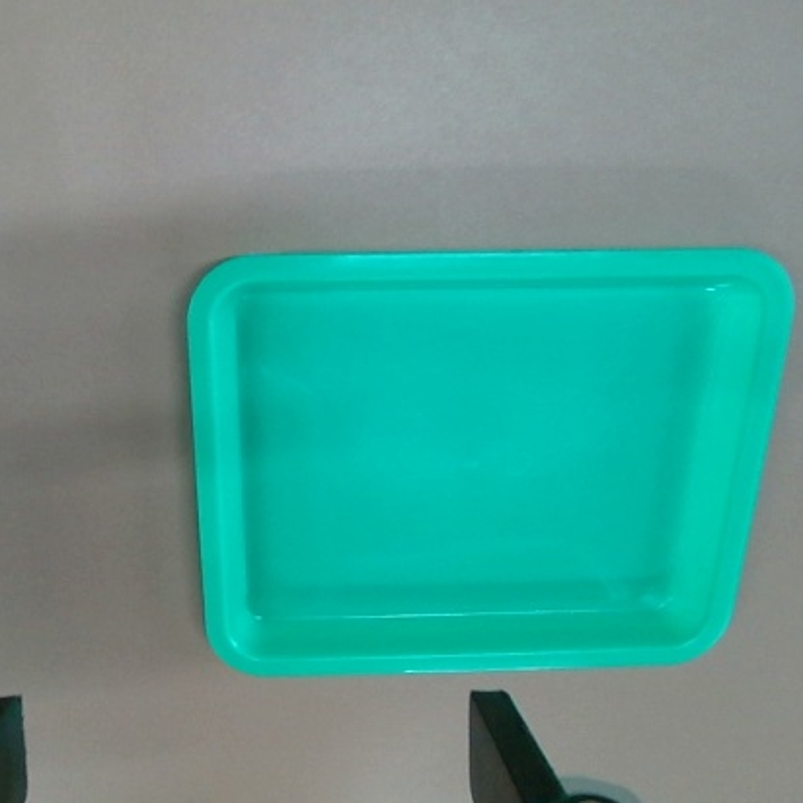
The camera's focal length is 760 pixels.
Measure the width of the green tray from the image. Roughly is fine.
Roughly 13in.
